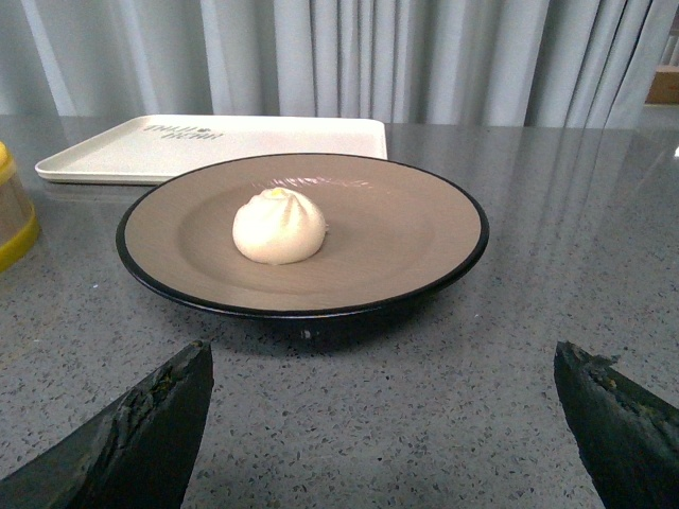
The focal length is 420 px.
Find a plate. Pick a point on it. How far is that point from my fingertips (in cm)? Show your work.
Where the fingertips would meet: pixel (373, 354), depth ≈ 10.0 cm
Plate: pixel (406, 232), depth ≈ 29.2 cm
Forward = object depth - fingertip depth = 29.2 - 10.0 = 19.2 cm
Right of the fingertips ≈ 3.8 cm
Down from the fingertips ≈ -4.1 cm
Distance = √(forward² + right² + down²) = √(19.2² + 3.8² + (-4.1)²) = 20.0 cm
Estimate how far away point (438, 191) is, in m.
0.306
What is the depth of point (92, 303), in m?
0.263
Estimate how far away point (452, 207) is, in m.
0.284
